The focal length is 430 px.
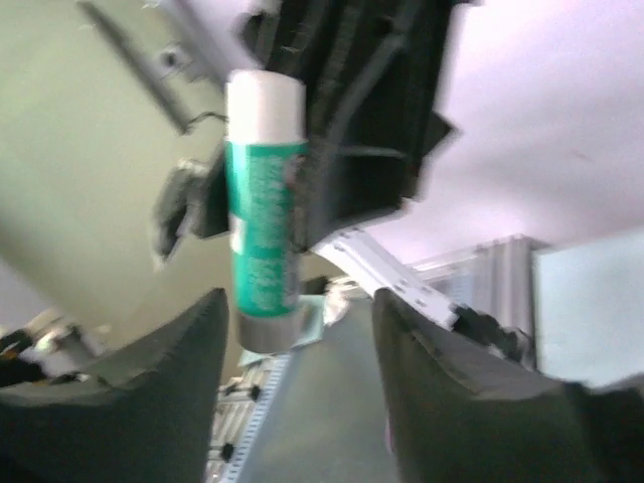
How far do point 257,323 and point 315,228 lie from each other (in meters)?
0.03

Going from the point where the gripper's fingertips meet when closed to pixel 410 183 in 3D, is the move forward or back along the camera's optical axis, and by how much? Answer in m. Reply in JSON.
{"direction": "forward", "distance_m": 0.022}

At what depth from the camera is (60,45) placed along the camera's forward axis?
95.9cm

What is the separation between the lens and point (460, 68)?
24.08 inches

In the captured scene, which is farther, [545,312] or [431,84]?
[545,312]

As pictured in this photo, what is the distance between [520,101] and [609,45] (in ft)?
0.37

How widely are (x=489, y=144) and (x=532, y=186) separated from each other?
0.10 m

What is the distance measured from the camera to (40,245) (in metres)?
1.53

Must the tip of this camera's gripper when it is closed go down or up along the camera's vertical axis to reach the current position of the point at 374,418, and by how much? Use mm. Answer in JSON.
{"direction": "down", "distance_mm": 246}

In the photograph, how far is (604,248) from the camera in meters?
0.63

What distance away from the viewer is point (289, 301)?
11.8 centimetres

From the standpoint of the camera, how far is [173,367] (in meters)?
0.08

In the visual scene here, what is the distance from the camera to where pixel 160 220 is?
2.300 feet

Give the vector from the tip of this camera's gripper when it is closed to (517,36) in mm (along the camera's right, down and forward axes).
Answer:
(258, -281, 416)

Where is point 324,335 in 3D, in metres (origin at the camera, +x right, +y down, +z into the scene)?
(0.004, 0.189, 0.871)

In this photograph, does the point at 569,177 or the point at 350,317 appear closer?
the point at 569,177

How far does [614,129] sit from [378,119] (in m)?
0.59

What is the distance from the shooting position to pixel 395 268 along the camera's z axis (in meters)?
0.53

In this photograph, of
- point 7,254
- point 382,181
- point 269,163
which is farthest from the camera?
point 7,254

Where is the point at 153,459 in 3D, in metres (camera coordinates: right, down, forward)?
(-0.029, 0.038, 0.073)

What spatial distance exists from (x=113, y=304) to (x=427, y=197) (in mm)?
1359

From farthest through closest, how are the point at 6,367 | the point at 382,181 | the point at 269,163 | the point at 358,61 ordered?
the point at 6,367 → the point at 382,181 → the point at 358,61 → the point at 269,163

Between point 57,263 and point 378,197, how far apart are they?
173.3 cm

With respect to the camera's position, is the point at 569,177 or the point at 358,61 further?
the point at 569,177

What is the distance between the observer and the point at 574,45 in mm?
554

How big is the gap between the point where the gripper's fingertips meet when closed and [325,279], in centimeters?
85.9

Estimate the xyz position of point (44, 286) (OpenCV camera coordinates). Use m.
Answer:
(-1.138, 0.183, 1.708)
